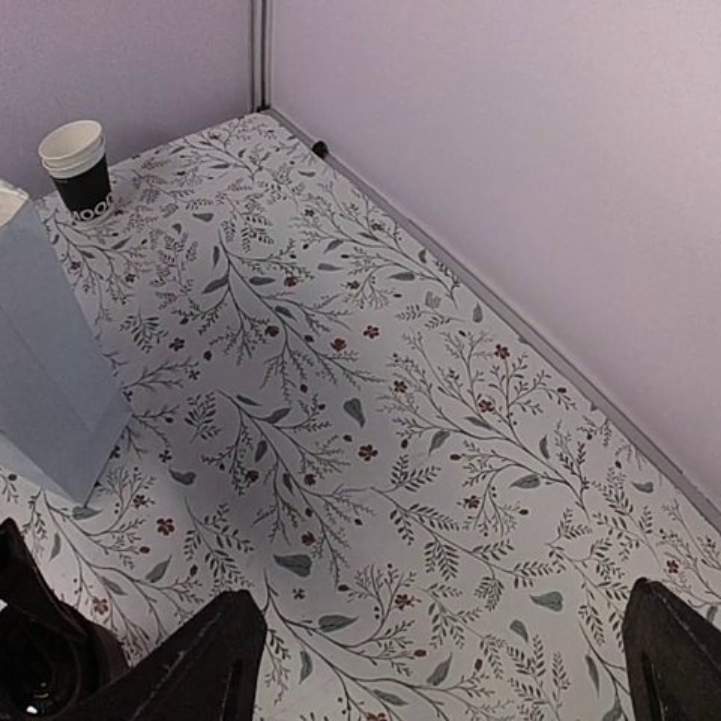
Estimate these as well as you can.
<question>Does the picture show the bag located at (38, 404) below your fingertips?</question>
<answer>No</answer>
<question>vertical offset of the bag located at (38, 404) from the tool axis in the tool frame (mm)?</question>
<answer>Down by 71 mm</answer>
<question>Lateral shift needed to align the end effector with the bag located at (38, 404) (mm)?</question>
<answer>Left by 290 mm</answer>
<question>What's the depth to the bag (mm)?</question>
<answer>Around 297 mm</answer>
